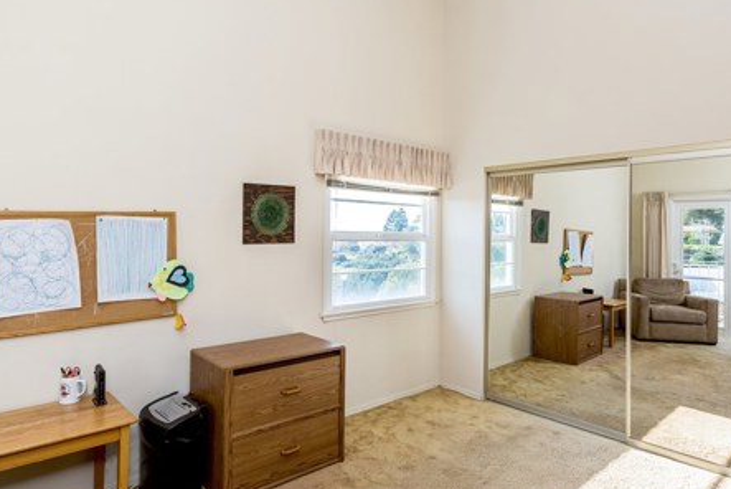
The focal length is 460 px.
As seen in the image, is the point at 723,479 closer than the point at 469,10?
Yes

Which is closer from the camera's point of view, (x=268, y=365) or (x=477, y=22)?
(x=268, y=365)

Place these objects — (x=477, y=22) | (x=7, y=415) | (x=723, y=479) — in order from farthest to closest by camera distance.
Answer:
(x=477, y=22)
(x=723, y=479)
(x=7, y=415)

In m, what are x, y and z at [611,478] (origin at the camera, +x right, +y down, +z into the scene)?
(1.45, 1.37, 2.62)

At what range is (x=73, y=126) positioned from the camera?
7.87 feet

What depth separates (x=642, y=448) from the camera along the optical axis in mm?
2964

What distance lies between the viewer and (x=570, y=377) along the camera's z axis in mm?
3766

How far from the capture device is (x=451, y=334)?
4.16m

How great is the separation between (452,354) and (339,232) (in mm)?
1609

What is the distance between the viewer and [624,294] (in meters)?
3.18

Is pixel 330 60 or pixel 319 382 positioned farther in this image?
pixel 330 60

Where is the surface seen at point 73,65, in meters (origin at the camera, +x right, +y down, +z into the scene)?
(-1.47, -0.90, 2.40)

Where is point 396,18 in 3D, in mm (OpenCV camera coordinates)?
(269, -1873, 3868)

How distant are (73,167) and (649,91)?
3389 millimetres

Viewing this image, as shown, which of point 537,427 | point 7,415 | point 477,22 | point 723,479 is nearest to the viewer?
point 7,415

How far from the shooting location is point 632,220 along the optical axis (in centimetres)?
308

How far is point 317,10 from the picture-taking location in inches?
133

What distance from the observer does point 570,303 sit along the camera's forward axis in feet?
11.9

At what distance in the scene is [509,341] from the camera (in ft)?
13.0

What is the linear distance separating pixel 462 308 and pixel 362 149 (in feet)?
5.42

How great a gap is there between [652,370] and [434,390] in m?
1.75

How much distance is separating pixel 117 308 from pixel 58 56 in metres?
1.29

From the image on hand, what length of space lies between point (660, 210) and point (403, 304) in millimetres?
2050
